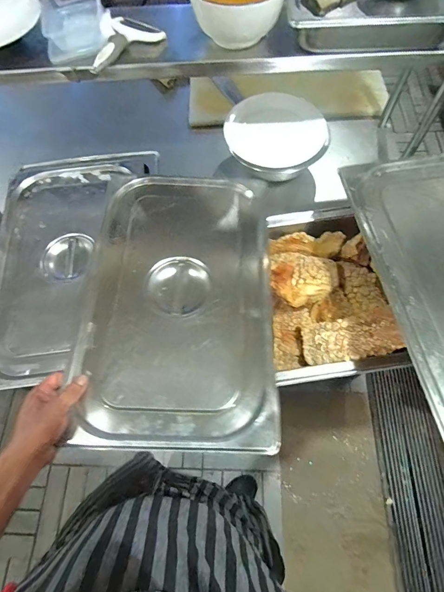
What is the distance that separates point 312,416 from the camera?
1422 millimetres

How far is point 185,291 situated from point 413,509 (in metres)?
1.310

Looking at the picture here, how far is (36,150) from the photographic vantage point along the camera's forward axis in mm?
1186

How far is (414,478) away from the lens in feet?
4.262

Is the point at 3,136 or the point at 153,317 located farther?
the point at 3,136

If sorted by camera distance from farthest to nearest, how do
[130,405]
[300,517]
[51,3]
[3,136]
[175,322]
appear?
[300,517], [3,136], [51,3], [175,322], [130,405]

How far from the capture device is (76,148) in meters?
1.206

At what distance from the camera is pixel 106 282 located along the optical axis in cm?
60.5

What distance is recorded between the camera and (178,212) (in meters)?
0.683

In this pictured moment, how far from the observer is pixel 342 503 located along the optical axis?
1246 mm

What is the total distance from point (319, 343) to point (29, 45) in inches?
31.34

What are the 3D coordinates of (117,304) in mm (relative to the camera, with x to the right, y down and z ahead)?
(-181, 14, 585)

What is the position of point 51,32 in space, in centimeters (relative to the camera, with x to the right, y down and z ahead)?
(-32.5, -50.2, 64.3)

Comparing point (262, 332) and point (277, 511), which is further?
point (277, 511)

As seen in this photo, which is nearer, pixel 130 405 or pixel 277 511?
pixel 130 405

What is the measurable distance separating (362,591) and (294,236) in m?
1.159

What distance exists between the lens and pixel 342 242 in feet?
2.368

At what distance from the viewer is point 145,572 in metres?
0.276

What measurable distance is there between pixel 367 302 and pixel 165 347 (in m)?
0.424

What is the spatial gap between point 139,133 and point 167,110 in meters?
0.131

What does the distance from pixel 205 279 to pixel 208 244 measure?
9.8cm

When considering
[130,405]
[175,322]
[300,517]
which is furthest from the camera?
[300,517]

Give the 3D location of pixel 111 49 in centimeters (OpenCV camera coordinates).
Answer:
(-21.0, -46.8, 63.8)
